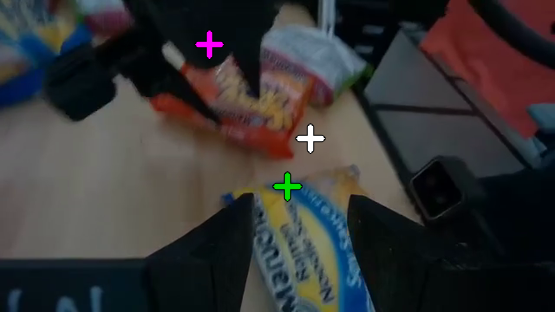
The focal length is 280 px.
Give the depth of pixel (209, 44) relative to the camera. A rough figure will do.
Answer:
12 centimeters
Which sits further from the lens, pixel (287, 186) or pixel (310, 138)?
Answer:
pixel (310, 138)
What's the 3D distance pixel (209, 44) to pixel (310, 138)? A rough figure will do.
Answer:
20 centimeters
